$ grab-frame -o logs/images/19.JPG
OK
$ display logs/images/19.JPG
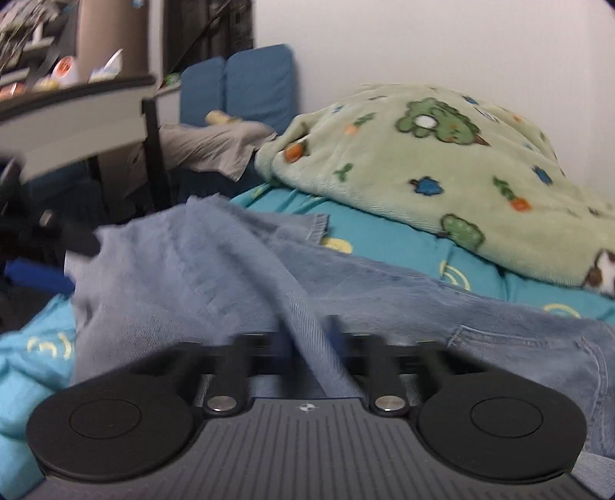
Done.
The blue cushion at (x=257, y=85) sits 107 cm from the camera.
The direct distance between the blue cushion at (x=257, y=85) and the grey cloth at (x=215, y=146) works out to 45 cm.
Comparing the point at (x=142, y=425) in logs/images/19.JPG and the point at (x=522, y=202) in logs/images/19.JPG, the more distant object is the point at (x=522, y=202) in logs/images/19.JPG.
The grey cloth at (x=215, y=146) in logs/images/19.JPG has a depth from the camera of 84 cm.
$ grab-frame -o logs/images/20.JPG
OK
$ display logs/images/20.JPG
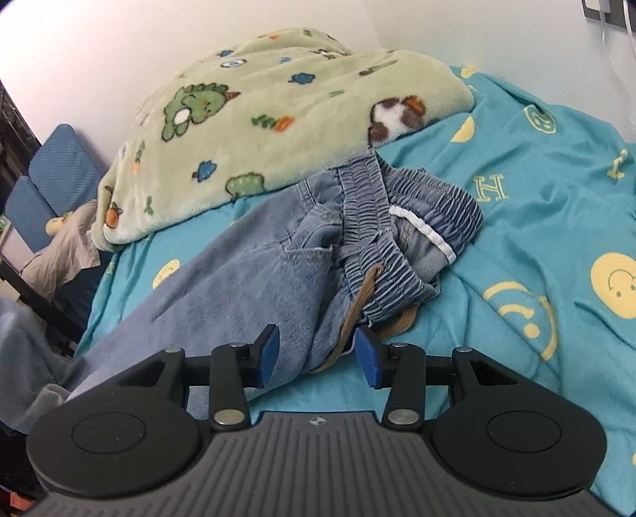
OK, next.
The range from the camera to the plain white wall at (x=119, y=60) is 73 cm.
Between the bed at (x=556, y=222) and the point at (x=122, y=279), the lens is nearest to the bed at (x=556, y=222).
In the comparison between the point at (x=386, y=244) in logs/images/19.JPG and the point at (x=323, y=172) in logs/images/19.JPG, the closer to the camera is the point at (x=386, y=244) in logs/images/19.JPG.
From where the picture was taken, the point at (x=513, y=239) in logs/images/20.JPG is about 21 cm away.
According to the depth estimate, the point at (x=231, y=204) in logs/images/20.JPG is 49 cm from the camera.
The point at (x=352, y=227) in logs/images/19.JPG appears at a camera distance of 44 cm.
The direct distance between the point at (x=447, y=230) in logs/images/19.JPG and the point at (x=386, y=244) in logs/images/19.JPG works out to 10 cm.
